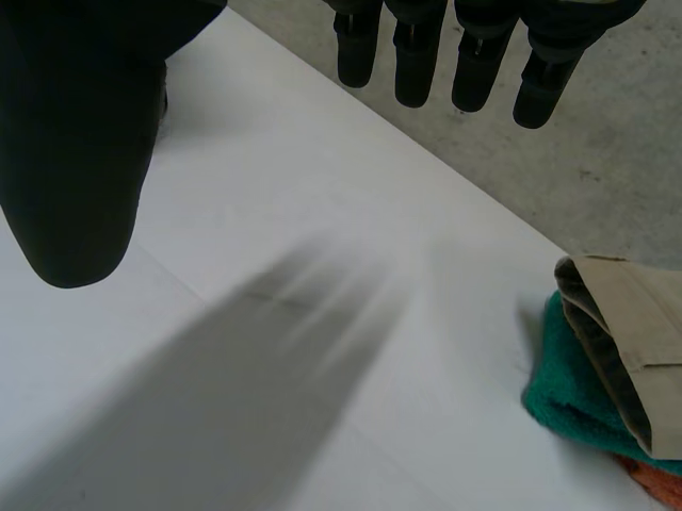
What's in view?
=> A stack of folded beige, teal and orange-brown fabric items on a white surface, with black robot fingers above and a grey floor beyond.
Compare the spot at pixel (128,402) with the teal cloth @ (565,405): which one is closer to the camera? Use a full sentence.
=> Between the spot at pixel (128,402) and the teal cloth @ (565,405), the one that comes first in depth is the spot at pixel (128,402).
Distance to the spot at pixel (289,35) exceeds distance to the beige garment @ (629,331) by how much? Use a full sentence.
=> Along the viewing axis, the spot at pixel (289,35) lies beyond the beige garment @ (629,331) by 39 centimetres.
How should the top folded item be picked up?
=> Grip it gently across its folded layers and lift slowly so that it stays folded.
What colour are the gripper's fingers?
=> The gripper's fingers are black.
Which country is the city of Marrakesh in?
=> Morocco
